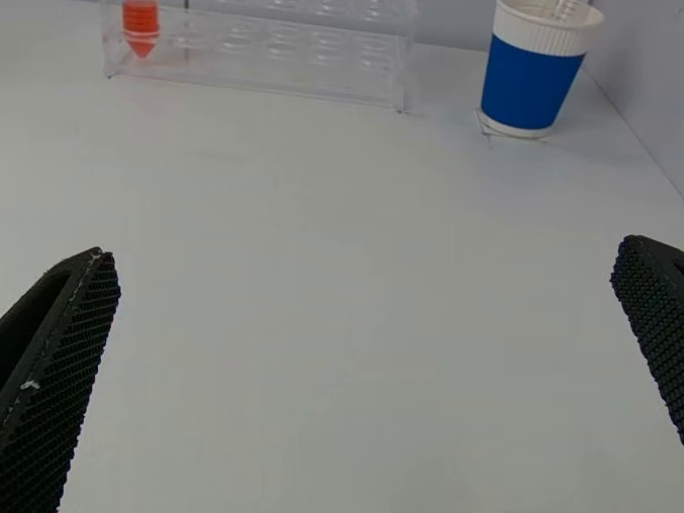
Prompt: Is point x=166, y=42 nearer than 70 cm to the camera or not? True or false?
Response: True.

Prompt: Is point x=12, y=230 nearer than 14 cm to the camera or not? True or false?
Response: False.

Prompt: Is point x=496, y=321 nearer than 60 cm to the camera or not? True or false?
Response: True.

